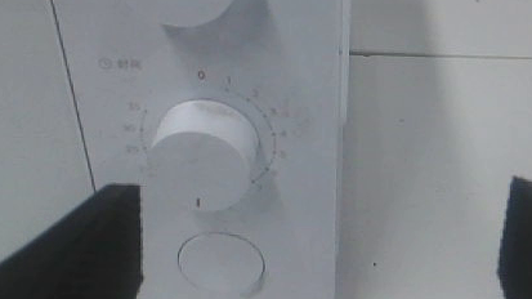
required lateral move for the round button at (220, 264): left
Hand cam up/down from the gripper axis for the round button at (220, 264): down
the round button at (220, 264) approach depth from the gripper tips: 11.7 centimeters
